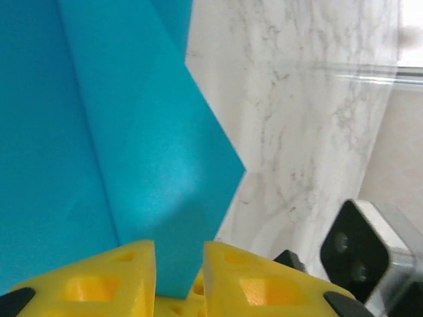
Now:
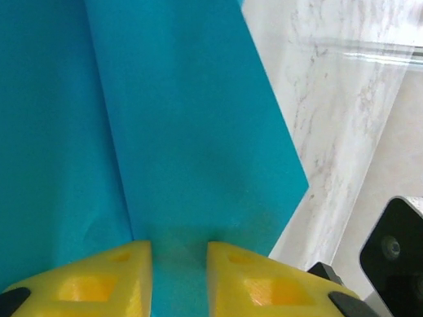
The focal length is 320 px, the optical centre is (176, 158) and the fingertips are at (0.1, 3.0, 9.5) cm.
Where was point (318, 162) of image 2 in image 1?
[295, 175]
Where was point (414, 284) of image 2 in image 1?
[354, 270]
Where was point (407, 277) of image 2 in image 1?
[350, 265]
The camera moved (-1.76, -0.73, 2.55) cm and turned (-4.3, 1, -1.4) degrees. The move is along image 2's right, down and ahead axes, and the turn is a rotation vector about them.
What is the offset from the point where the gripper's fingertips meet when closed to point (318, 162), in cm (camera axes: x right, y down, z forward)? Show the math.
Same point in image 1: (295, 175)
Lens distortion: small
Corrected for the turn = (295, 175) rotated by (4.3, -1, 1.4) degrees = (288, 154)
Parallax in x = 288 - 318 = -30 px
Pixels from centre = 288 - 176 = 112 px
Depth = (focal length × move right - pixels from centre × move ahead) / parallax = (320 × (-1.76) - 112 × 2.55) / (-30) = (-563.2 - 285.6) / (-30) = -848.8 / (-30) = 28.3 cm
Right of the camera = (x - centre x) × depth / focal length = (318 - 176) × 28.3 / 320 = 12.6 cm
Down from the camera = (y - centre y) × depth / focal length = (162 - 158) × 28.3 / 320 = 0.4 cm
From the fingertips = (right, down, depth) - fingertips = (12.6, 0.4, 28.3) - (0.1, 3.0, 9.5) = (12.5, -2.6, 18.8) cm
Between the fingers? no
